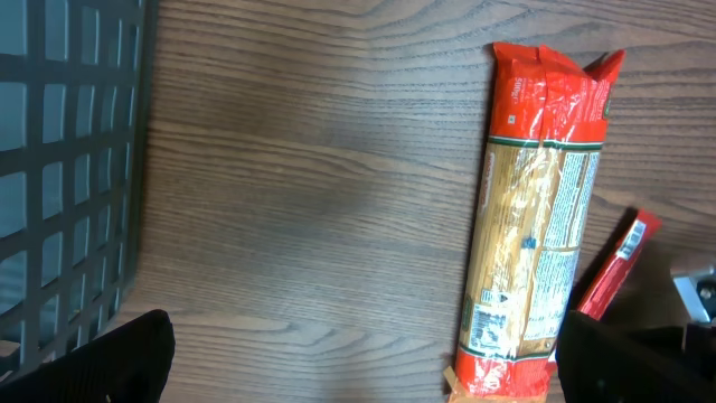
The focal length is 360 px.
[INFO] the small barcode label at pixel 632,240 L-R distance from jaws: Right: 23.1 cm.
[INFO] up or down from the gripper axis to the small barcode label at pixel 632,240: Down.
